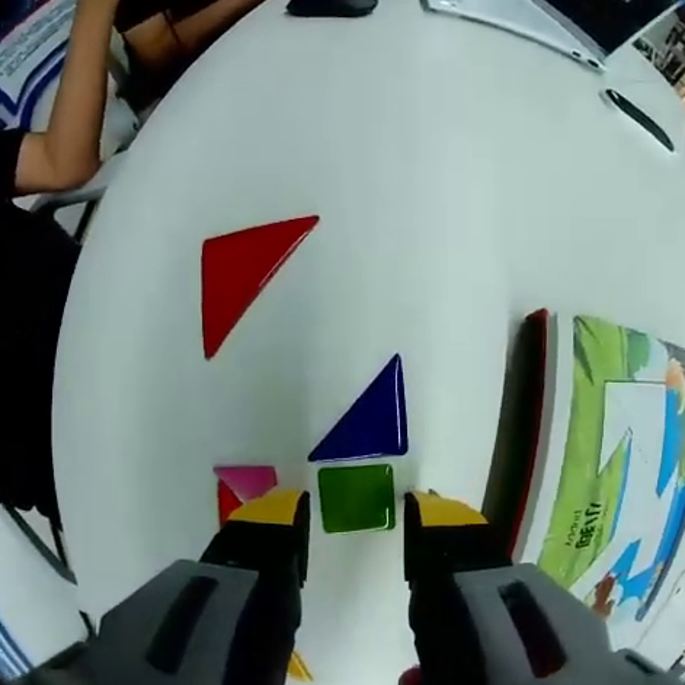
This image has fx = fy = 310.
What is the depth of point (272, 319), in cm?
13.1
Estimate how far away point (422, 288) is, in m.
0.133
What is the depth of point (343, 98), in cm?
14.9
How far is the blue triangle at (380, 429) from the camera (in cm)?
13.3
